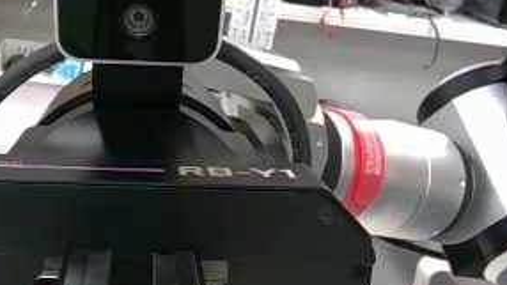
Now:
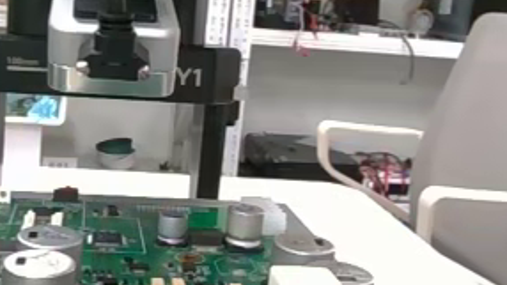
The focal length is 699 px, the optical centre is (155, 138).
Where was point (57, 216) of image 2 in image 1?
out of view
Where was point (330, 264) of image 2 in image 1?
out of view
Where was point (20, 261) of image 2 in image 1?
out of view
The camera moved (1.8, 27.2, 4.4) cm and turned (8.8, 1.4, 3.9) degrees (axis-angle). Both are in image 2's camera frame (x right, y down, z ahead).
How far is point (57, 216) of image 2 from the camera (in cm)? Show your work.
Match in image 1: out of view, so can't triangulate
Depth by eye ≈ 25.7 cm
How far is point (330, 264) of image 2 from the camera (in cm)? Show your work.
Match in image 1: out of view, so can't triangulate
Depth by eye ≈ 18.8 cm
